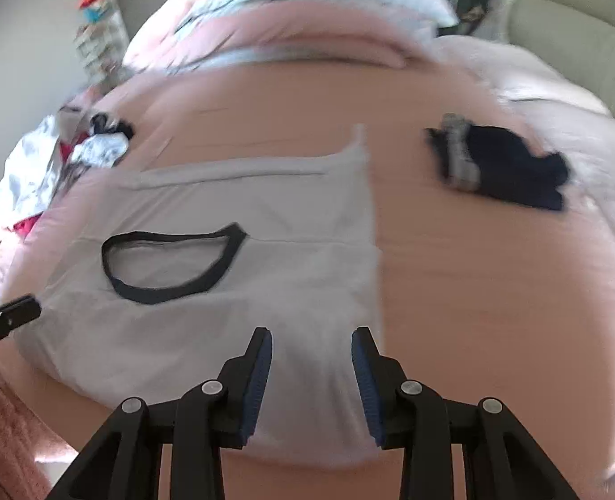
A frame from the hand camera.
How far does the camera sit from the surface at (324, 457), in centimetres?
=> 13.8 cm.
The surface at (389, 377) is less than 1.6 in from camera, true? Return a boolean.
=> False
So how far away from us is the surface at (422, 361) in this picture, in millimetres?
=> 167 mm.
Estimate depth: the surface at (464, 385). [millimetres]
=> 151 mm.
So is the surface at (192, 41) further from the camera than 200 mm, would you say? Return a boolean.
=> True
